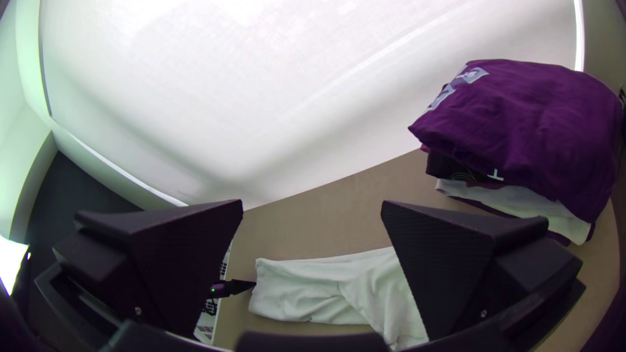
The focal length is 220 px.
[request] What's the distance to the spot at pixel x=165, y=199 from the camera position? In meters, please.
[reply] 1.068 m.
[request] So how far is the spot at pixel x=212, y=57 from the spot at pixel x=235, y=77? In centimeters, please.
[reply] 7.3 cm.
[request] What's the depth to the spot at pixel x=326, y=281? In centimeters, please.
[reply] 48.0 cm.
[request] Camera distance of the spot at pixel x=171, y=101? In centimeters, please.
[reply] 52.9 cm.
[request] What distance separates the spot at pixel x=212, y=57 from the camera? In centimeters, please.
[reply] 43.4 cm.
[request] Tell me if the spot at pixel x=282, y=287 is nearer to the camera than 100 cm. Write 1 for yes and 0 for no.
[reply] 1
